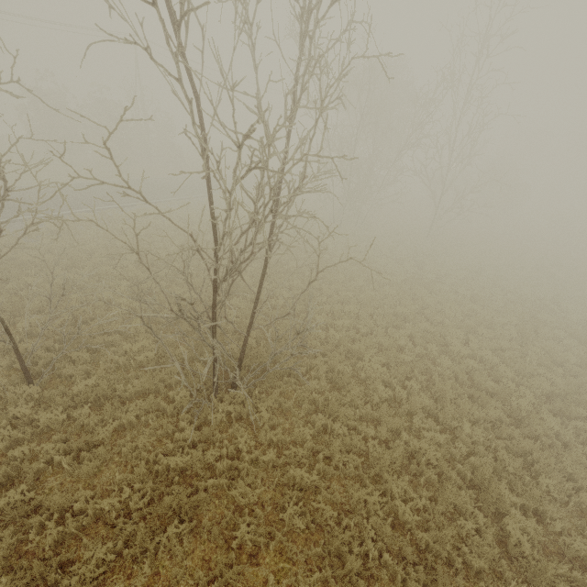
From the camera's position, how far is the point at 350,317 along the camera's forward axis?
39.8 ft

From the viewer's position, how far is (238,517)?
6.12 meters

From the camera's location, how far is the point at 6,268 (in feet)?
38.7

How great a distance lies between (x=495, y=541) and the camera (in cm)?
639

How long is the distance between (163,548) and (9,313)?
32.2ft

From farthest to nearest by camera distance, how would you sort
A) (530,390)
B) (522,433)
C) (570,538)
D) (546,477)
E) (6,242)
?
(6,242)
(530,390)
(522,433)
(546,477)
(570,538)

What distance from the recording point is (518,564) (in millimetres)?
5844

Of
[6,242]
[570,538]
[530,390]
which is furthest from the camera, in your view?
[6,242]

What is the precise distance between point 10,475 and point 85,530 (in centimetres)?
212

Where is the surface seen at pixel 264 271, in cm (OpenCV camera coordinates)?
(-72, -56, 732)

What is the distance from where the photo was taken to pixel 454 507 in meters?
6.85

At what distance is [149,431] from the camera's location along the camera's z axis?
23.8 ft

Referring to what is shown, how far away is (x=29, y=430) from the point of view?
6812 mm

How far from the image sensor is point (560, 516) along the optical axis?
6766 mm

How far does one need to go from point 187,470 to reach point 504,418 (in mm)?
9270

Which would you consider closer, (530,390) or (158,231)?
(530,390)

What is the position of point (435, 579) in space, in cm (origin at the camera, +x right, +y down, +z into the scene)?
(275, 555, 570)

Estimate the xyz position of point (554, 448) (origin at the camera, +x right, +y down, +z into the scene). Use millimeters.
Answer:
(7633, 4521, 8586)

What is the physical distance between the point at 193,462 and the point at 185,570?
1951 millimetres

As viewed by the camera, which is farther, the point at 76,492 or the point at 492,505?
the point at 492,505

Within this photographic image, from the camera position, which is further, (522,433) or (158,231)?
(158,231)

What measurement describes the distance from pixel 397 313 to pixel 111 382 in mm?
11348
